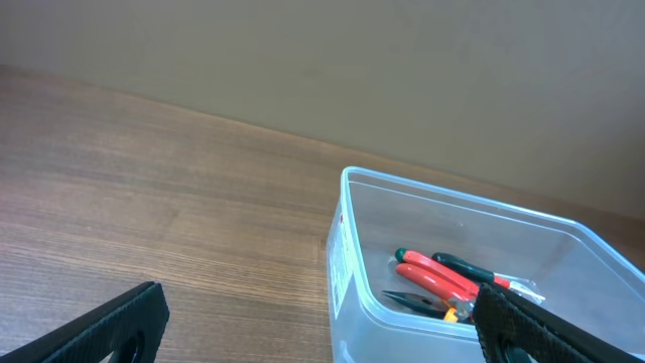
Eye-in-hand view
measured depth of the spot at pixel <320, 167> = 53.4 cm
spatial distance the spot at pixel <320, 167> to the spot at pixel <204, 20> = 29.7 cm
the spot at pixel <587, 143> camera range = 64.5 cm
